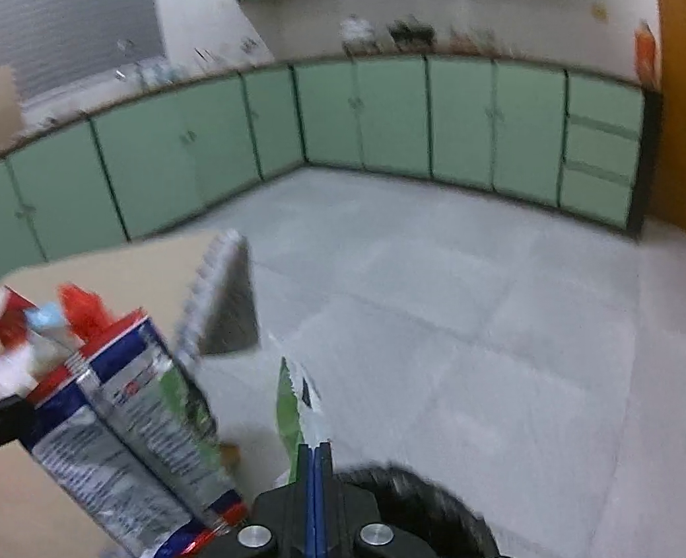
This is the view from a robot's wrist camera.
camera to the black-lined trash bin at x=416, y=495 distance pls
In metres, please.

0.44 m

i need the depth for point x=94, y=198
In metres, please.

1.65 m

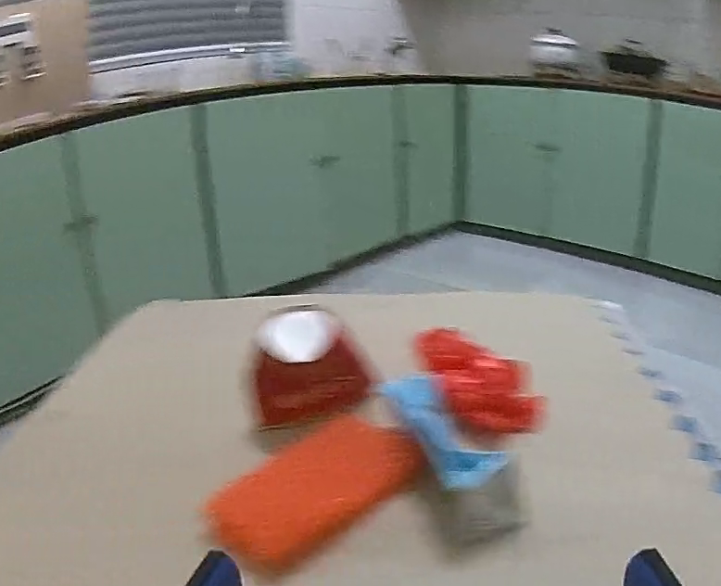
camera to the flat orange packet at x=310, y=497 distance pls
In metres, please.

0.31 m

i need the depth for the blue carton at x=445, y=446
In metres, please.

0.30 m

